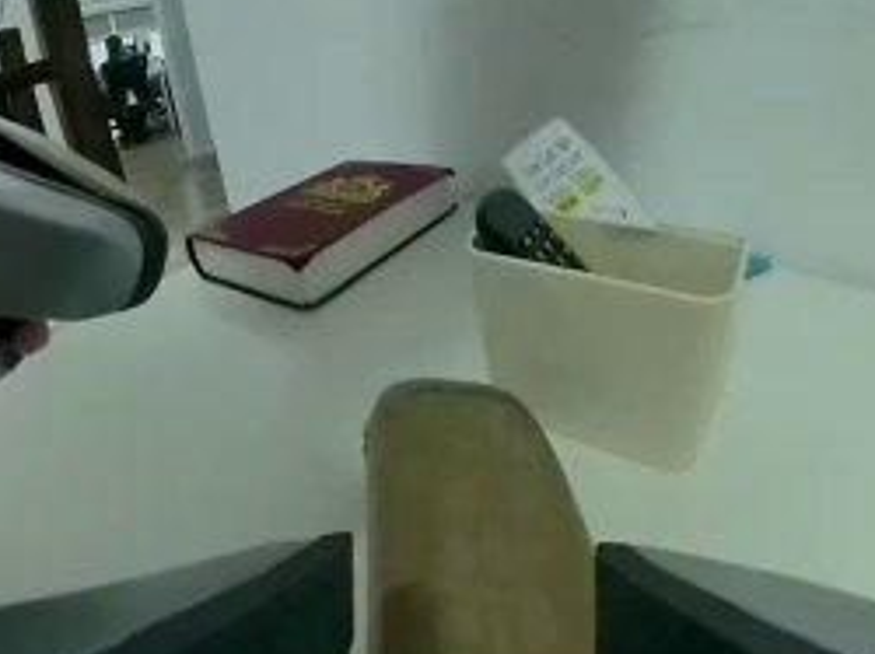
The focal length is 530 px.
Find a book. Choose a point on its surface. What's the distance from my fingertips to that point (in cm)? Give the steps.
Where the fingertips would meet: pixel (444, 549), depth: about 10.7 cm
Book: pixel (306, 243), depth: about 39.1 cm
Forward = object depth - fingertip depth = 39.1 - 10.7 = 28.4 cm
Right of the fingertips: about -12.3 cm
Down from the fingertips: about -9.7 cm
Total distance = sqrt(forward^2 + right^2 + down^2) = sqrt(28.4^2 + (-12.3)^2 + (-9.7)^2) = 32.4 cm
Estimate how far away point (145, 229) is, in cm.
11.2
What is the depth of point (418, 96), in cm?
53.9
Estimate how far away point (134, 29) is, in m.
3.785
